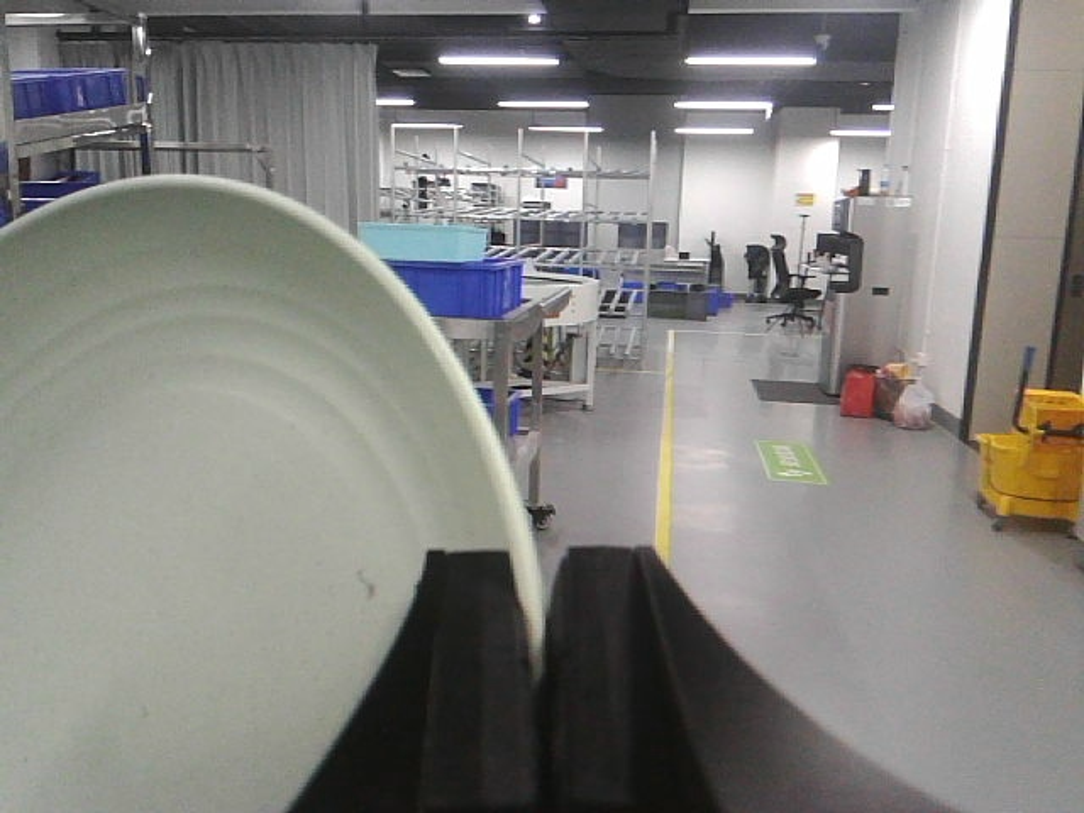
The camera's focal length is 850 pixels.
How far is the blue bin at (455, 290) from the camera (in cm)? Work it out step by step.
Physical size ≈ 13.3 cm
Endpoints: (455, 263), (455, 315)
Size in pixels = 315 - 263 = 52 px
Distance from the camera = focal length * physical size / size in pixels = 850 * 13.3 / 52 = 217.4 cm
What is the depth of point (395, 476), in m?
0.158
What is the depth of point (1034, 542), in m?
2.787
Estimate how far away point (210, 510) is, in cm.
17.2
